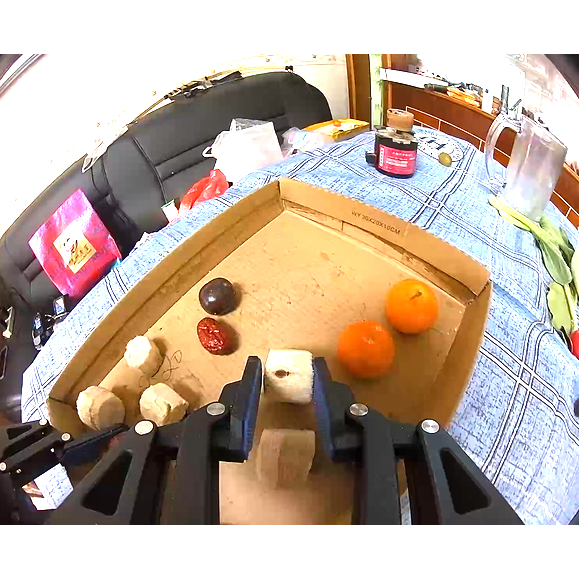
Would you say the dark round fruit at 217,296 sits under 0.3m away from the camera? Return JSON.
{"estimate": true}
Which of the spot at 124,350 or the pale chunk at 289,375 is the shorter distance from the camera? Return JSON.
{"estimate": "pale chunk at 289,375"}
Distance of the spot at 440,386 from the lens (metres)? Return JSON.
{"estimate_m": 0.11}
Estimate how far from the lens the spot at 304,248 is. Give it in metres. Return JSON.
{"estimate_m": 0.20}
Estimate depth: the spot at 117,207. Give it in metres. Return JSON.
{"estimate_m": 0.72}
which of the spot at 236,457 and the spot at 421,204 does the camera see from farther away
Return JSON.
{"estimate": "spot at 421,204"}
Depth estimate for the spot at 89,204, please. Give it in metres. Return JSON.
{"estimate_m": 0.57}
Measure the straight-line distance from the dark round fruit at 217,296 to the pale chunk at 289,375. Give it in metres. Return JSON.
{"estimate_m": 0.08}
